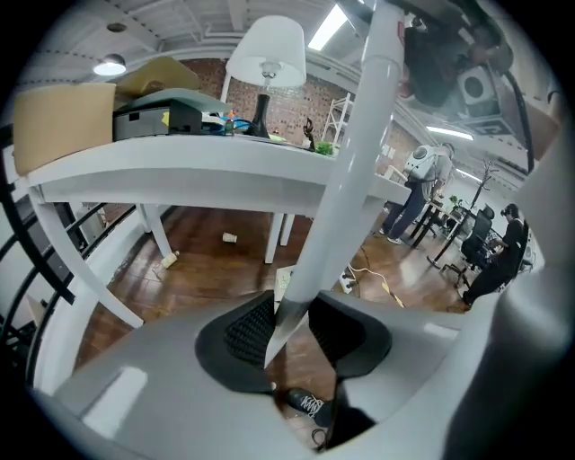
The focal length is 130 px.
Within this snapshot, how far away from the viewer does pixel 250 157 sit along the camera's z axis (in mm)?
89

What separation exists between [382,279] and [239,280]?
1.20 m

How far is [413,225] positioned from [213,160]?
404.3 cm

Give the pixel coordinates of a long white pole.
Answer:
(346,180)

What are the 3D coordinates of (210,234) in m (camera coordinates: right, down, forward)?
(-0.664, 0.060, 1.076)

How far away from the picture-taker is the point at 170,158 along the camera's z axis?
74 mm

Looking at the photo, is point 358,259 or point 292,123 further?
point 292,123

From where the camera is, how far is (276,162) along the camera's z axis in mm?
95

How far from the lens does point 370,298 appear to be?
868mm

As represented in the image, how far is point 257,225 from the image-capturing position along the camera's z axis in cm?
133.6

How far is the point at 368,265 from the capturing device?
1.18 m

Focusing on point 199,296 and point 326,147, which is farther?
point 326,147

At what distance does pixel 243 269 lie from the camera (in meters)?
0.88

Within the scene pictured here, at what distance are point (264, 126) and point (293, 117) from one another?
9.300 feet

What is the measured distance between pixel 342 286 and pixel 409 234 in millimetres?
2360

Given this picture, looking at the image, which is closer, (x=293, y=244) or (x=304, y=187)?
(x=304, y=187)

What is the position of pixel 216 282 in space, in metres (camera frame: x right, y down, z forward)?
(-0.436, 0.342, 0.745)

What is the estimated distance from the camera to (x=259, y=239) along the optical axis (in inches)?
46.19
